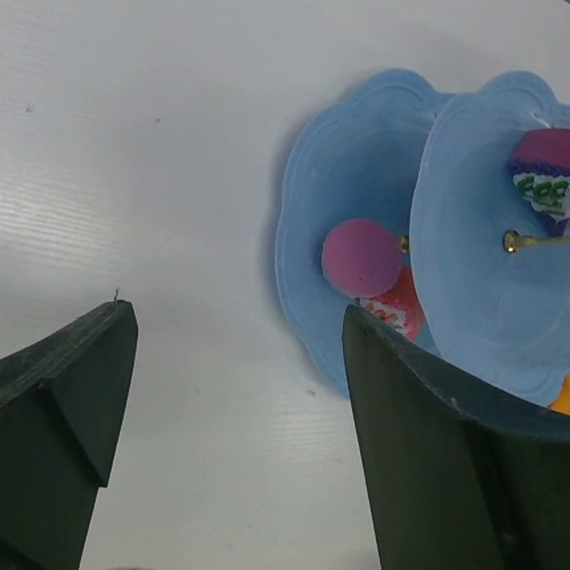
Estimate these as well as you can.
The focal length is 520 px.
Aligning the TCP with the pink ball at (x=358, y=258) requires a shift to the right.
The gap from the gripper tips to the stand at (x=342, y=186) is around 251 mm.
The TCP must translate sideways to align with the purple cake at (x=557, y=174), by 180 mm right.
